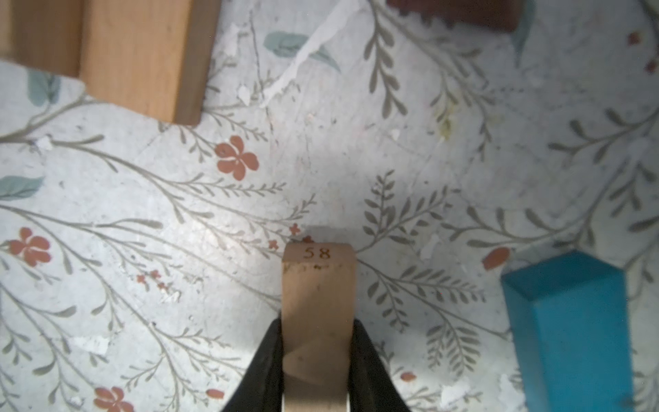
Which is nearer in depth, the surface at (500, 356) or the tan plank near (319, 285)? The tan plank near (319, 285).
0.2 metres: is the blue plank near (570, 328) farther than that from the camera? No.
Taking depth into account, what's the distance between the surface at (516, 283) and the tan plank near (319, 285)? 0.072 metres.
what depth is the surface at (453, 22) at 0.070 metres.
In this image, is the surface at (516, 283) over 0.05 metres away from the camera? Yes.
the camera and the surface at (523, 335) less than 0.21 metres apart? Yes.
